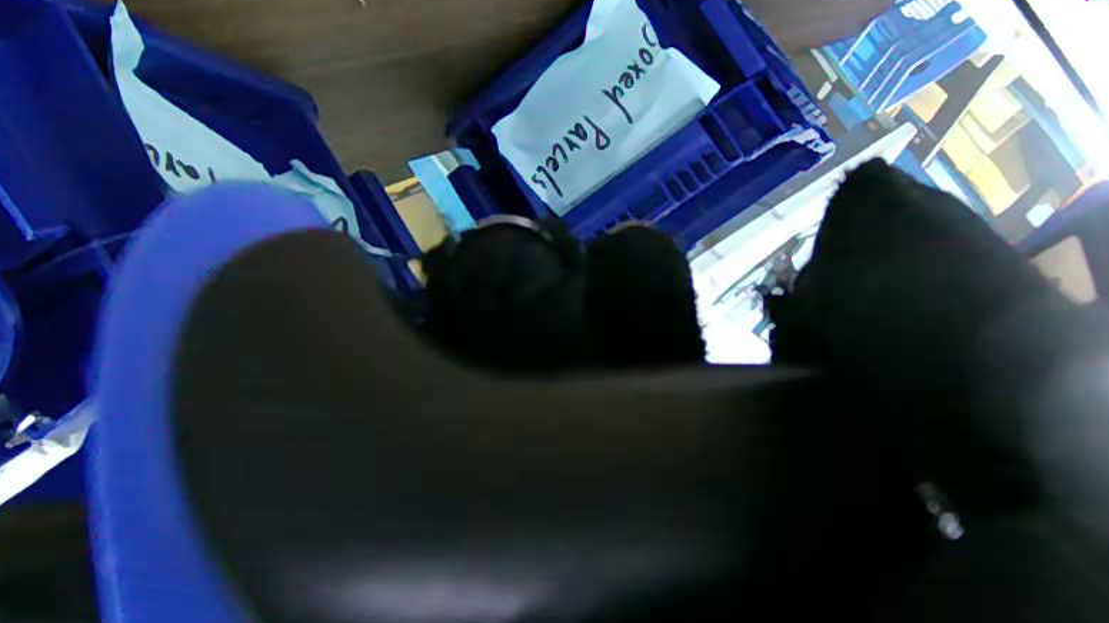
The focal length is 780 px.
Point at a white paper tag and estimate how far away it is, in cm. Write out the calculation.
Position in the image: (620, 92)
Edges: (514, 167), (658, 40)
Size in pixels = √((658 - 514)² + (167 - 40)²) = 192 px
True size ≈ 12.4 cm
Depth = focal length · true size / size in pixels = 780 · 12.4 / 192 = 50.4 cm
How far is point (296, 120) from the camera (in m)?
0.35
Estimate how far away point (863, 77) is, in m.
1.06
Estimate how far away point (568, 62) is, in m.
0.48
